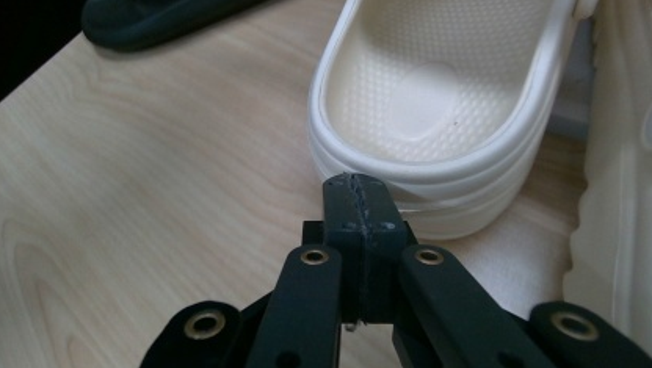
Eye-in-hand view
What distance is the point at <270, 201> from the camera at? 18.0 cm
Roughly how much farther back than the point at <293, 323> is the point at <386, 18>? 11.8 cm
If I drew a straight line from the point at <270, 201> to the point at <293, 323>, how long would it be? 12.8 cm
Give an estimate of the distance between the point at <60, 226> and the point at <85, 108>. 10.4 cm
Camera distance of the point at <85, 108>? 26.7 cm
